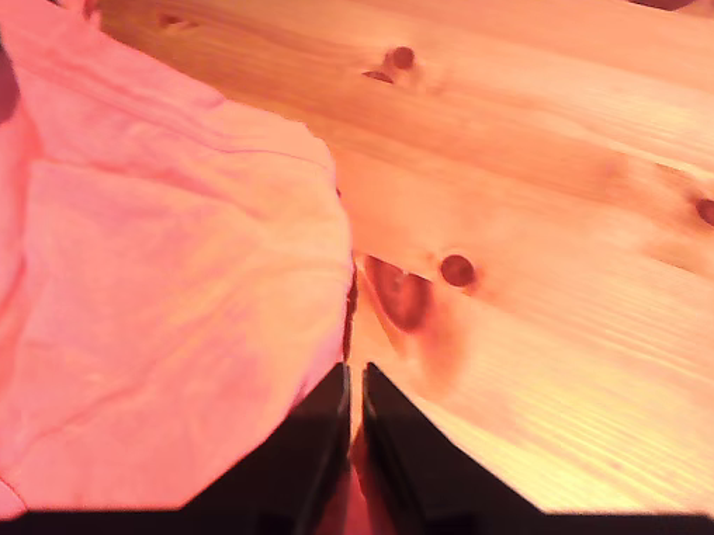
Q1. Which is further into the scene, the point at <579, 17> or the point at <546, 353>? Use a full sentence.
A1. When the point at <579, 17> and the point at <546, 353> are compared by camera distance, the farther is the point at <579, 17>.

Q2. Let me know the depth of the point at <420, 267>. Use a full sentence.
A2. The range from the camera to the point at <420, 267> is 0.278 meters.

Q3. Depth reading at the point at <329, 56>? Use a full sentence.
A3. The point at <329, 56> appears at a camera distance of 0.349 meters.

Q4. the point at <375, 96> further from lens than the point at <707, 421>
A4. Yes.

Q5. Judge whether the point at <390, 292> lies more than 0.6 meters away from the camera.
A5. No.

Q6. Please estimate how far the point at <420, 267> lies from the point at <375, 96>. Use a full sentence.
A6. The 3D distance between the point at <420, 267> and the point at <375, 96> comes to 0.105 meters.

